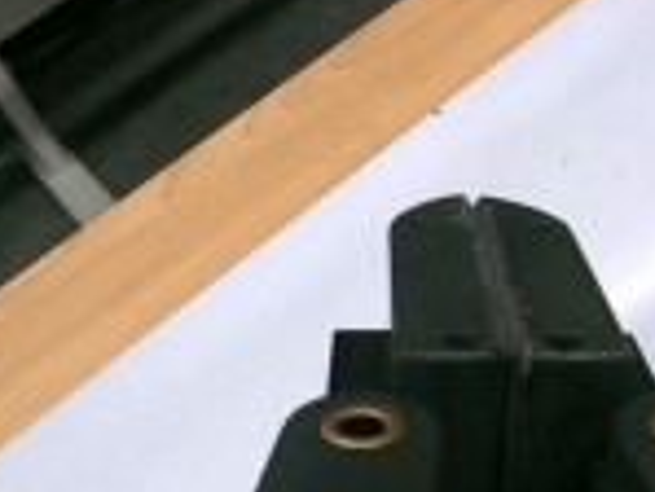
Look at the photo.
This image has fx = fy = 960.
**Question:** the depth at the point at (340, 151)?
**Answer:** The depth is 365 mm.

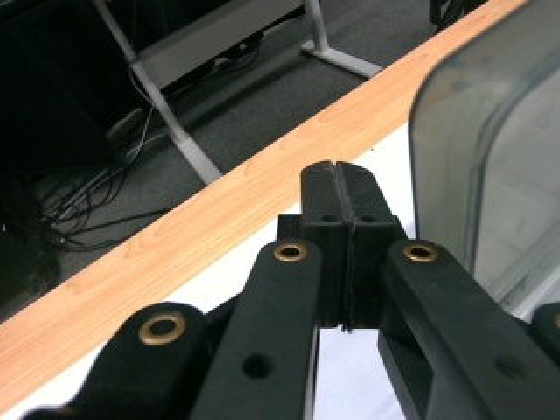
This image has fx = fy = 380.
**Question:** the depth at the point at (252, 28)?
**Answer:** The depth is 1577 mm.

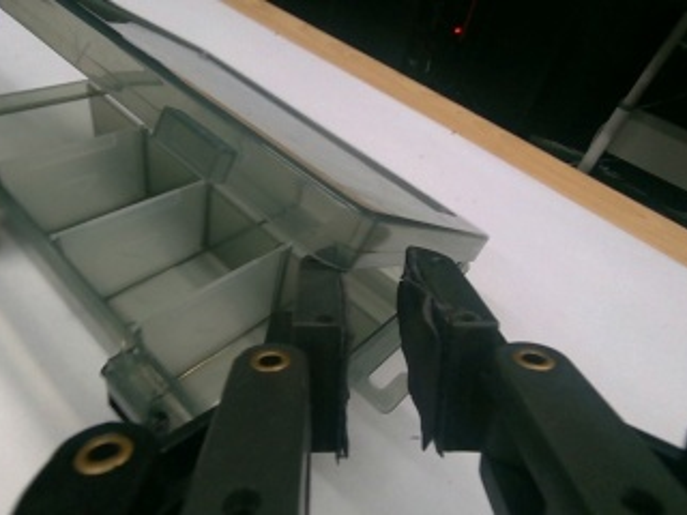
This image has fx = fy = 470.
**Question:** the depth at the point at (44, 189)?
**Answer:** The depth is 193 mm.

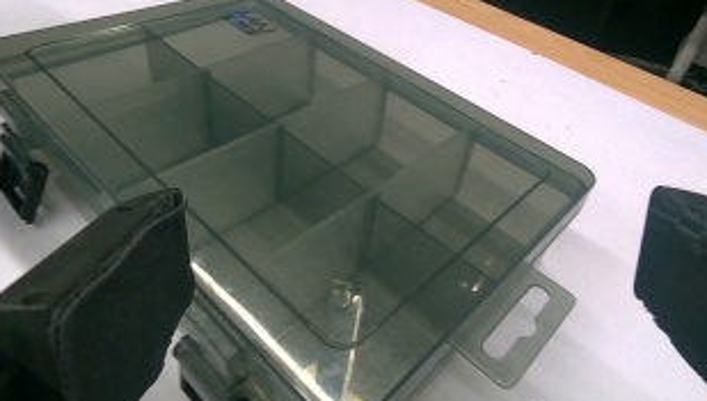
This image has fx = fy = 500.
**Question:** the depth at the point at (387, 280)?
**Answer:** The depth is 136 mm.

